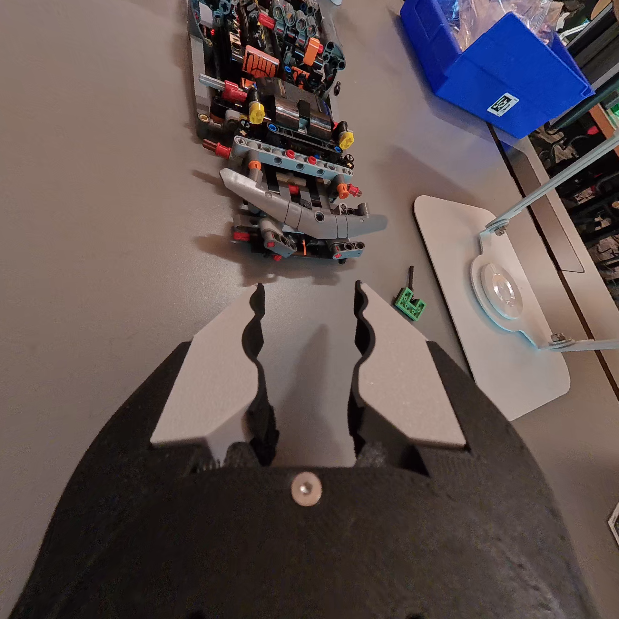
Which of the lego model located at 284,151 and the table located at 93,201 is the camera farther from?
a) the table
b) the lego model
b) the lego model
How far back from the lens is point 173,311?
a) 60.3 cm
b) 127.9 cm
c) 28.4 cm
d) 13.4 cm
d) 13.4 cm
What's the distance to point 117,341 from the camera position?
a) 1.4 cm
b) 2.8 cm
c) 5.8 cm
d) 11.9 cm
d) 11.9 cm
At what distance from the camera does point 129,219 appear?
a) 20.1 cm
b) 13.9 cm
b) 13.9 cm
